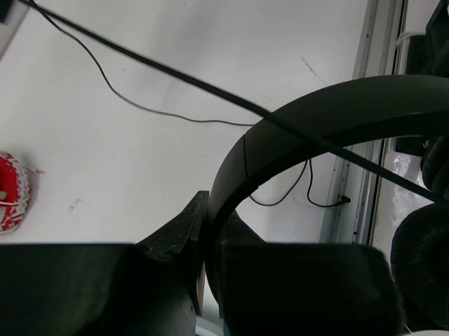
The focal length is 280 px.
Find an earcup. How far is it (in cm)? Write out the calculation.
Pixel: (419, 248)
Endpoints: (419, 208), (419, 311)
Apparent span = 311 - 208 = 103 px
Actual span ≈ 5.9 cm
Distance = focal length × actual span / apparent span = 280 × 5.9 / 103 = 16.0 cm
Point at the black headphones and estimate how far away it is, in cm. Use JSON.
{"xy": [358, 111], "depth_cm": 7.2}
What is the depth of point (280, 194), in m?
0.404
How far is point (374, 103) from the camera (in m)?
0.073
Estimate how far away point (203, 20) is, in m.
0.518
